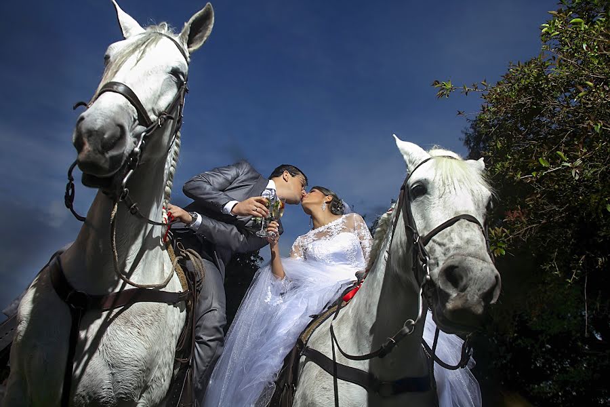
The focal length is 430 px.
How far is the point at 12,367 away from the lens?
86.4 inches

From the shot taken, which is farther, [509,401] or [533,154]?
[509,401]

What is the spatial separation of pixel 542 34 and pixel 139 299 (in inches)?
171

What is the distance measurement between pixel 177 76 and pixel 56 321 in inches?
57.0

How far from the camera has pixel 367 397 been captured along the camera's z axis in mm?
2510

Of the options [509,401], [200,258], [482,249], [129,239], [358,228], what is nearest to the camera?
[482,249]

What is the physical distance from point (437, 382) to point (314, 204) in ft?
10.0

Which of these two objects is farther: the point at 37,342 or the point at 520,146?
the point at 520,146

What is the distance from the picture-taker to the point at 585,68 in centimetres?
352

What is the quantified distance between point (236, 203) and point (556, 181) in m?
2.78

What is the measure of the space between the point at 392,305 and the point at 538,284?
4.04 m

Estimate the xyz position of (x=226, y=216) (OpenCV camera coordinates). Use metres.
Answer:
(-0.69, 0.11, 3.84)

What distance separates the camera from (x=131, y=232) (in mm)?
2434

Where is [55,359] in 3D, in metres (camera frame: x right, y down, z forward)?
(-1.22, 0.76, 2.12)

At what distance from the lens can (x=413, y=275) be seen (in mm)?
2363

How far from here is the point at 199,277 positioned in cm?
323

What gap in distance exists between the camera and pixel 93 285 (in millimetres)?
2316

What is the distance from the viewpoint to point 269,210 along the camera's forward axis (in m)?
3.82

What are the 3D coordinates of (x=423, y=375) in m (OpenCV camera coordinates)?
(0.71, 1.03, 2.59)

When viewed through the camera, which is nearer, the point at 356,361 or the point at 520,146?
the point at 356,361

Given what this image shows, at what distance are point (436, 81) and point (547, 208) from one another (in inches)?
76.2

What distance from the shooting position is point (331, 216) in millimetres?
5562

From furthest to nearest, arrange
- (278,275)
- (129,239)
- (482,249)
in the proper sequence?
(278,275) → (129,239) → (482,249)
